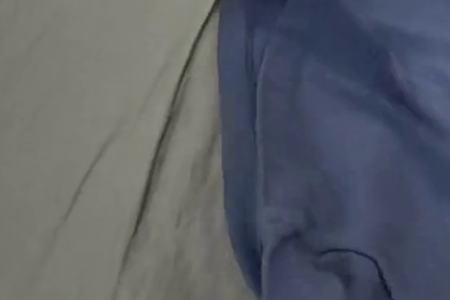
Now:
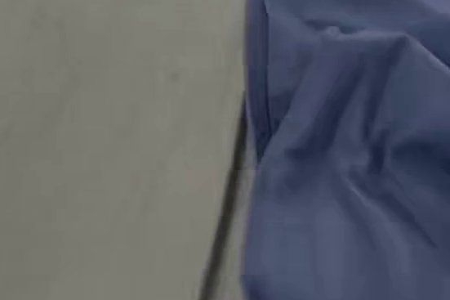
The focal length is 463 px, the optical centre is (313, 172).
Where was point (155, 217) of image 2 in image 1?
out of view
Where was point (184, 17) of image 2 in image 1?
out of view
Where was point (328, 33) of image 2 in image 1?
out of view
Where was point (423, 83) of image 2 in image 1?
out of view
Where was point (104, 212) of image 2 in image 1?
out of view
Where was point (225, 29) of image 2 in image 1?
out of view
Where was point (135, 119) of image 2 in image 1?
out of view
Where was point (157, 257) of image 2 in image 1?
out of view
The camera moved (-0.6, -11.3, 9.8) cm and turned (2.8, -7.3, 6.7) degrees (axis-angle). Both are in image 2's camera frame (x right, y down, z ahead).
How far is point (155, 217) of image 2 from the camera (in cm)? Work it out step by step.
Same point in image 1: out of view, so can't triangulate
Depth by eye: about 17.4 cm
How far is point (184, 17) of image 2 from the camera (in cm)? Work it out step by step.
Same point in image 1: out of view, so can't triangulate
Depth by eye: about 22.4 cm
